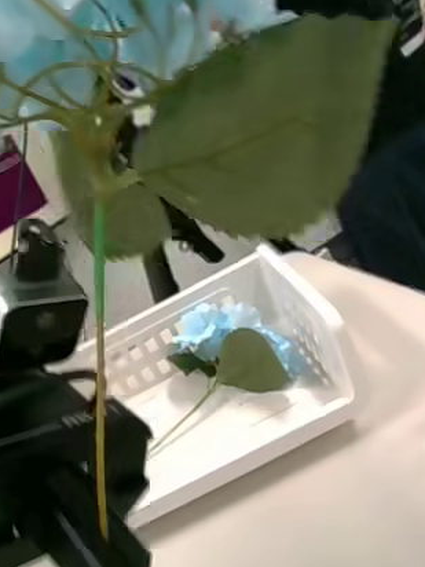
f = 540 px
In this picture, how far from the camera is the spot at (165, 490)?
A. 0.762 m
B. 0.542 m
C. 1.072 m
B
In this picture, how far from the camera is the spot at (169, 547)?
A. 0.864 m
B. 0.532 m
B
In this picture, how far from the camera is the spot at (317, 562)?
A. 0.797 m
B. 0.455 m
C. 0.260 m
B
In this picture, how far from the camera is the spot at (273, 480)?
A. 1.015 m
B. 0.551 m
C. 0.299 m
B
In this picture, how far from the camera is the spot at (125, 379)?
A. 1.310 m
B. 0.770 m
B
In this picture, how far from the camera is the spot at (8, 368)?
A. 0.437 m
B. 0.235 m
B
